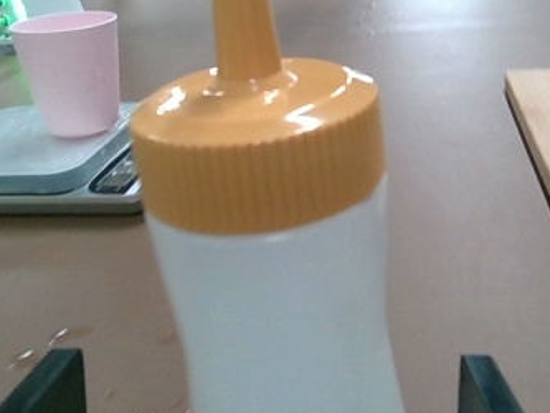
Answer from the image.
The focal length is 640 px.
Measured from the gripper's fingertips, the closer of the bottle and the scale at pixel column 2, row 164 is the bottle.
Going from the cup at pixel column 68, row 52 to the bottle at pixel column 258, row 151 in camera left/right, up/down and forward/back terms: 16.4 cm to the right, 6.0 cm down and 33.5 cm back.
